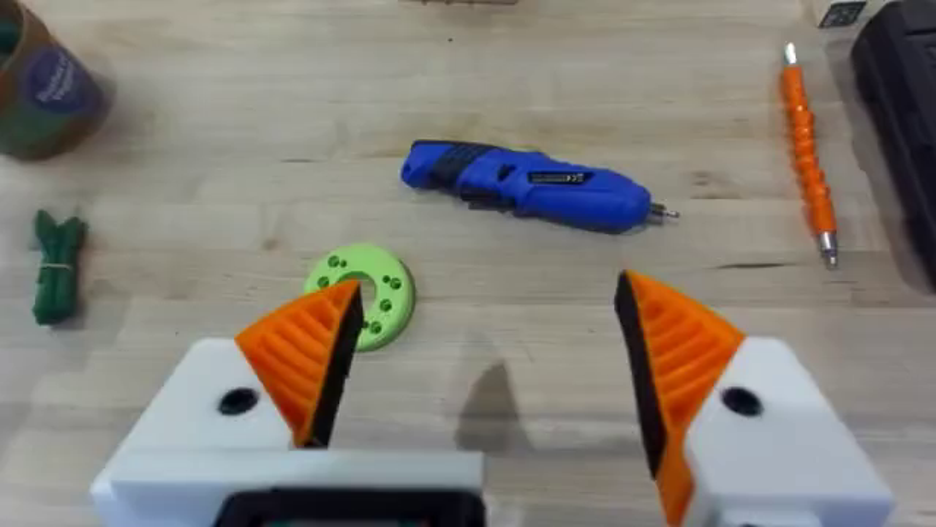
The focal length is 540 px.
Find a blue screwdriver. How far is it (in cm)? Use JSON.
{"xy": [524, 183], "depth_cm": 42.4}
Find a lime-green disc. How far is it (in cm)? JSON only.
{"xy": [361, 262], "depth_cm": 44.0}
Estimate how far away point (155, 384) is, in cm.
44.7
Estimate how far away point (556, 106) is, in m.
0.493
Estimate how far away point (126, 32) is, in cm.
59.0
